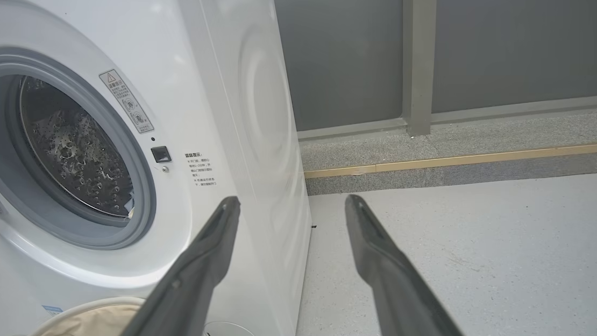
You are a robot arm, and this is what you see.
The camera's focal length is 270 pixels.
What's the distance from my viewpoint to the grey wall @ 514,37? 95.7cm
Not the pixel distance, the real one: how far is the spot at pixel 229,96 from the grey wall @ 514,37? 114.9cm
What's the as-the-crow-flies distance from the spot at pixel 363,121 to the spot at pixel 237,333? 93.9cm
